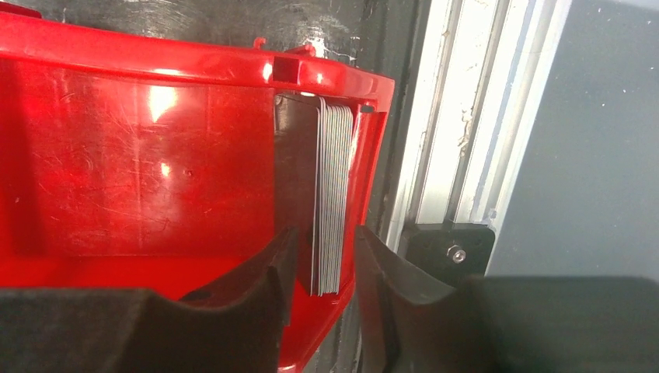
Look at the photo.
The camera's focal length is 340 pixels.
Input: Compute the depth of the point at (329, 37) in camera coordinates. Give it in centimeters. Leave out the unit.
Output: 17
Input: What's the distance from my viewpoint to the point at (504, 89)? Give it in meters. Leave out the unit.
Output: 0.21
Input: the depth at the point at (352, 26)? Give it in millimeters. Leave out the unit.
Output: 171
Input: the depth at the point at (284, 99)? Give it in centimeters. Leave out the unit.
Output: 16
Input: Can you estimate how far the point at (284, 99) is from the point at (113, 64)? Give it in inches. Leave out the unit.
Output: 3
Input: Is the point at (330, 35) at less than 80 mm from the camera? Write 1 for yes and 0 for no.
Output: 0
